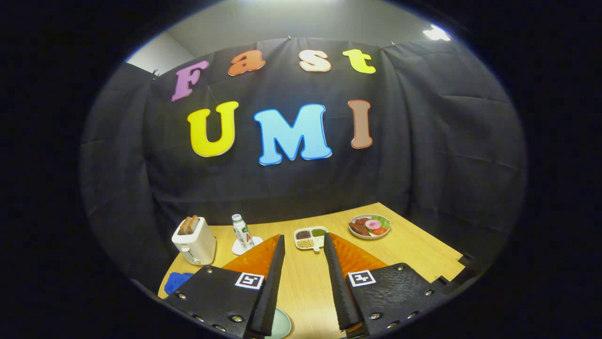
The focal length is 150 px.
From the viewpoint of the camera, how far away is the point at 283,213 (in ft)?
2.574

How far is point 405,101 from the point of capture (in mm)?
738

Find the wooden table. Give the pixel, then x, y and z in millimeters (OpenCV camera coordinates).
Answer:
(413, 254), at (403, 333, 388)

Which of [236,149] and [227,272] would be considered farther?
[236,149]

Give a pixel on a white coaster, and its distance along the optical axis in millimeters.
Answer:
[238, 248], 509 millimeters

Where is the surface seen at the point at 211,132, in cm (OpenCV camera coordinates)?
(-45.7, -24.4, 63.7)

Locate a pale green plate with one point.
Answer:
[281, 325]

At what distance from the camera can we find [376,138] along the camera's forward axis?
0.822 m

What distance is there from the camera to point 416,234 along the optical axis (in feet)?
1.669

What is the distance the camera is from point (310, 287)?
0.338 m

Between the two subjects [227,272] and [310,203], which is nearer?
[227,272]

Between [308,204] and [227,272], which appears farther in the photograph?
[308,204]

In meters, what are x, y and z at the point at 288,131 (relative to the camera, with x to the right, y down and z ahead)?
(-0.079, -0.245, 0.715)

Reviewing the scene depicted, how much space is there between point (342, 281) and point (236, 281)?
0.060m

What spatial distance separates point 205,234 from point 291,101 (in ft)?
2.602

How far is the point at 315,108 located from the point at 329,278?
0.835m

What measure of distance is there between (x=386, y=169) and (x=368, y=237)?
51.4 centimetres

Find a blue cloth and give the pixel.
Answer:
(178, 282)

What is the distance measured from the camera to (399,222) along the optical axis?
65.2 cm

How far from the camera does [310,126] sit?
73.2cm

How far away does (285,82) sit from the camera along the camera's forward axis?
2.176ft
